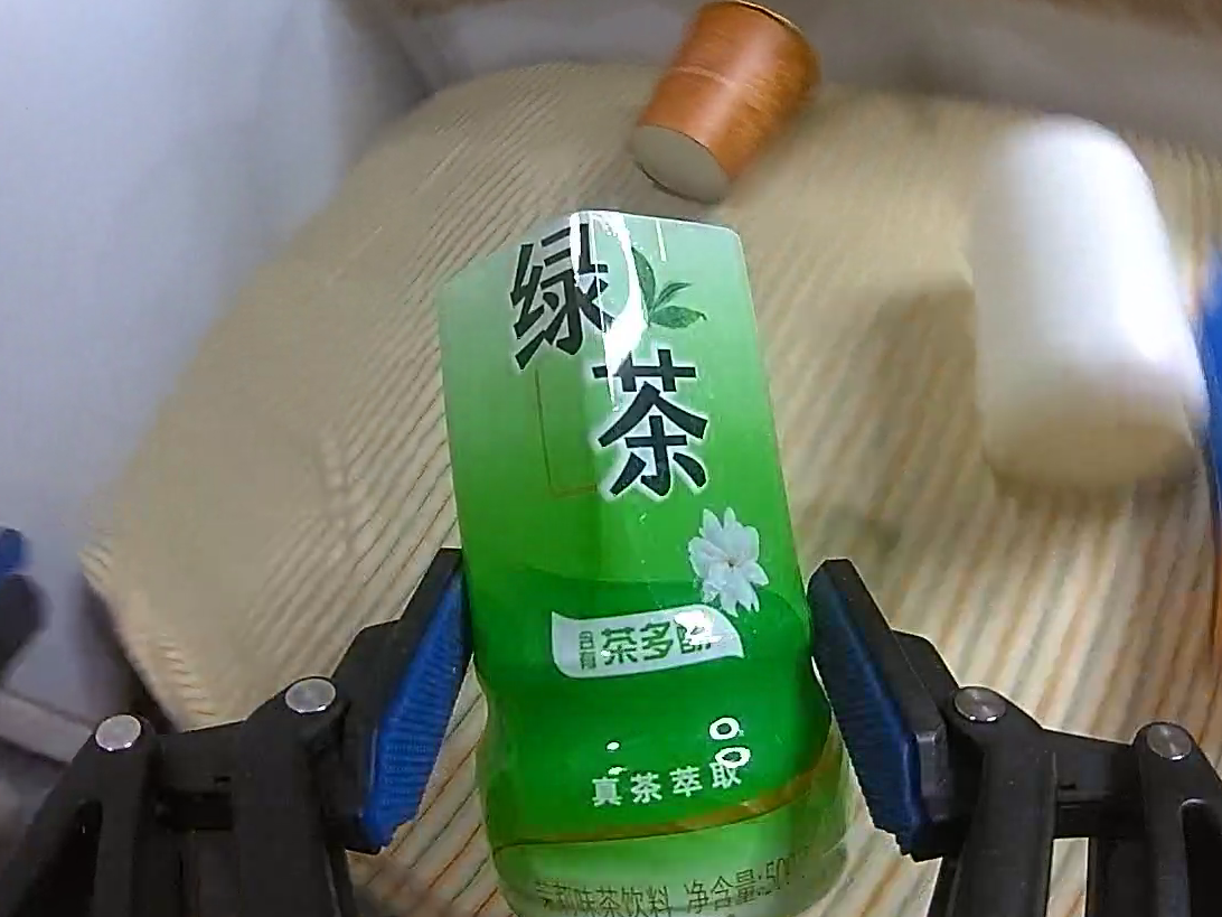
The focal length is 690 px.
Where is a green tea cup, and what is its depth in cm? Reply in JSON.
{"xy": [633, 548], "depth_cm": 9.6}
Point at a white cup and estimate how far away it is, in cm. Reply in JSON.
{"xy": [1070, 324], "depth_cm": 15.0}
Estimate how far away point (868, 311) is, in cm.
25.4
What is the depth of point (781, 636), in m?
0.096
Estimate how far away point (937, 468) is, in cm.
21.0
